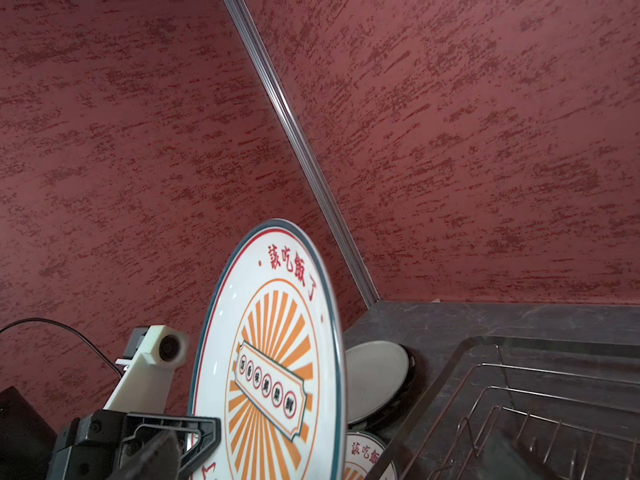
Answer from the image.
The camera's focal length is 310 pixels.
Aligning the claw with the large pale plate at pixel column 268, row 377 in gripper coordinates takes 1.2 inches to the left and 1.4 inches down.
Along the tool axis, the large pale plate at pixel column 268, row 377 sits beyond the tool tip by 2.5 inches.
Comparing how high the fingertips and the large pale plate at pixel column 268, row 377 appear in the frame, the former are lower.
